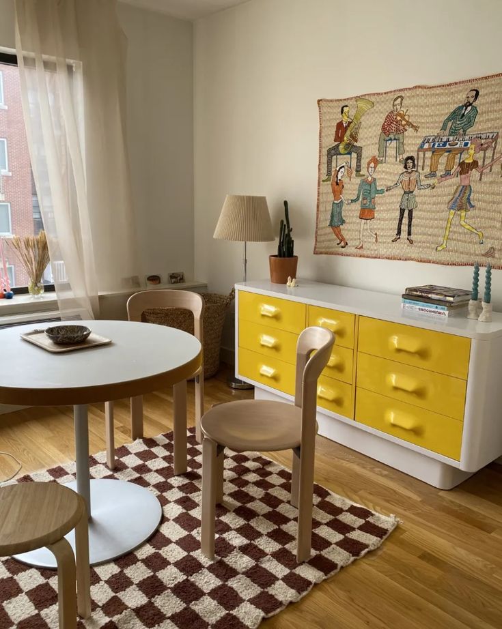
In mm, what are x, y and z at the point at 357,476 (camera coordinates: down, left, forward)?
(749, -492, 2582)

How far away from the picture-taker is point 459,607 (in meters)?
1.76

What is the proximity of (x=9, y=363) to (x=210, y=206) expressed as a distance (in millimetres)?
2601

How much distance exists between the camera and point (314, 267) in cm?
344

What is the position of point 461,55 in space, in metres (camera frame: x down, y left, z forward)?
(-1.19, -0.97, 2.57)

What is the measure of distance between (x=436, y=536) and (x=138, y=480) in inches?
49.8

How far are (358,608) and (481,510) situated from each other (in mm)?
838

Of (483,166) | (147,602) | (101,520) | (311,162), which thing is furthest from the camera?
(311,162)

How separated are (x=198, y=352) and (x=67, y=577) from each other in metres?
0.84

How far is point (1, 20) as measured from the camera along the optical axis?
3.14m

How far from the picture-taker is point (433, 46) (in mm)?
2672

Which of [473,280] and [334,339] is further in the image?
[473,280]

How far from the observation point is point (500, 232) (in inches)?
99.3

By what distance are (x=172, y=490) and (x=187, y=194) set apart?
2496mm

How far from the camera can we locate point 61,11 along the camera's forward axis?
328 cm

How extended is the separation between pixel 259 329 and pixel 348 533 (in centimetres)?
136

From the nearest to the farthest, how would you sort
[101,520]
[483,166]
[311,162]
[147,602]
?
[147,602] → [101,520] → [483,166] → [311,162]

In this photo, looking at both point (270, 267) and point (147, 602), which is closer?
point (147, 602)

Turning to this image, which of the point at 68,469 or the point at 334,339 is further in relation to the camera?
the point at 68,469

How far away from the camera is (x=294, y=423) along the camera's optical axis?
205cm

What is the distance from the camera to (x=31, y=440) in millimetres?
2906

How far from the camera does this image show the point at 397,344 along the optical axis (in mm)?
2479

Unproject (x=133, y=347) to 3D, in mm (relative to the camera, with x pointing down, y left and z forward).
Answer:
(119, 423, 2012)
